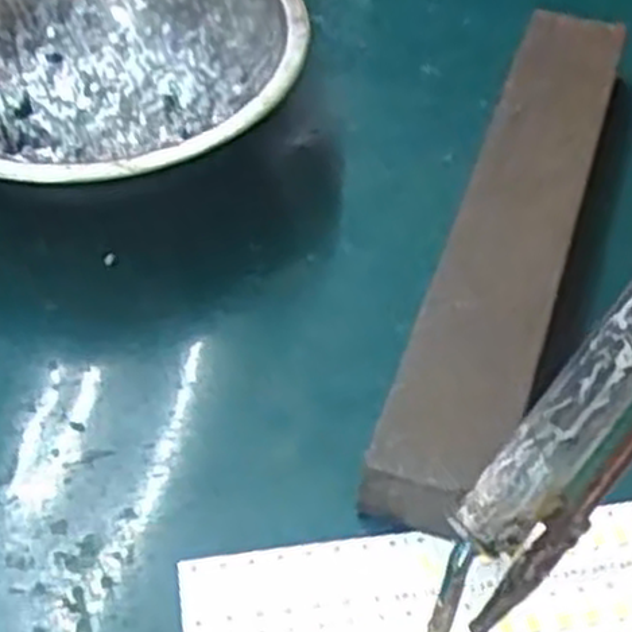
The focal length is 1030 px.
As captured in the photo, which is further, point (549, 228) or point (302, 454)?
point (549, 228)

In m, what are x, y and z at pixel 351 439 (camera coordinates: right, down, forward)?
(0.009, 0.030, 0.252)

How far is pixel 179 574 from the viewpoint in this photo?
0.229 meters

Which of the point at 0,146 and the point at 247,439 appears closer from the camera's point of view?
the point at 247,439

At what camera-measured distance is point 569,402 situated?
0.606 ft

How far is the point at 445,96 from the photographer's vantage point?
0.341 metres

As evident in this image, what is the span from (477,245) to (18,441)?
0.127 meters

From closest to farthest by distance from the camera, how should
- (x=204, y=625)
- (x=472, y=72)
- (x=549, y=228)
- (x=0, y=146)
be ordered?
(x=204, y=625), (x=549, y=228), (x=0, y=146), (x=472, y=72)

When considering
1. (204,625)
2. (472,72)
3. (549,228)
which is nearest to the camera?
(204,625)

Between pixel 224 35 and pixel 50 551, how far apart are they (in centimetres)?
18.4

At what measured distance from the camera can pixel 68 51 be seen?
1.120 feet

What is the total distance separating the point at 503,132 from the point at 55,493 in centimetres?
16.0

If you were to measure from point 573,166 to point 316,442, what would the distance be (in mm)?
111

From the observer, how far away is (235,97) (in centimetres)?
32.2

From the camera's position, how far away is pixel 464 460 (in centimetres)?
22.8

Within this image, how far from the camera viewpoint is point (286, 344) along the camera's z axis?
0.271 metres

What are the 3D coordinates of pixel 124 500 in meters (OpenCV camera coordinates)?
(-0.045, 0.044, 0.241)

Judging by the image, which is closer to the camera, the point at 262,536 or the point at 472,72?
the point at 262,536

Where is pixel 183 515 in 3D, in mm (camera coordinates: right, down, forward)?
(-31, 47, 238)

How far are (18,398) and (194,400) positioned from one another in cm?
4.5

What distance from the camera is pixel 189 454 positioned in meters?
0.249

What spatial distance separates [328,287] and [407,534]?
7.8 cm

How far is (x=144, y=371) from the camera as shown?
10.47 inches
